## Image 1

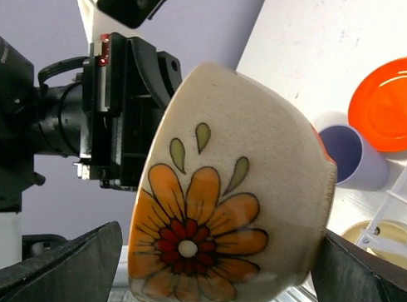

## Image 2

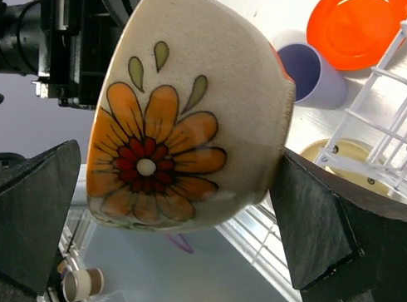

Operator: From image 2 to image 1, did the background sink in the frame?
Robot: yes
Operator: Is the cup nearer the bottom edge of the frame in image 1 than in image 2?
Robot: yes
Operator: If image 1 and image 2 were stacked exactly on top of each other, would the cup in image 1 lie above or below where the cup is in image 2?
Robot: below
